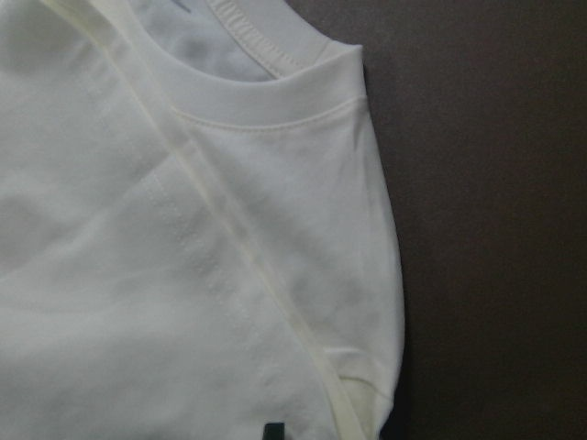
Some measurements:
Is pixel (x=384, y=233) more in the foreground than pixel (x=196, y=43)? Write 1 for yes and 0 for no. 1
What's the range from the camera to pixel (x=520, y=222)? 16.1 centimetres
Estimate the camera's range to pixel (x=8, y=152). 20.6 centimetres
I need to know which is nearer the camera, pixel (x=534, y=361) or pixel (x=45, y=67). pixel (x=534, y=361)
depth of pixel (x=562, y=101) 16.4 centimetres
Let me check the distance from pixel (x=196, y=43) to pixel (x=45, y=67). 8.0 centimetres
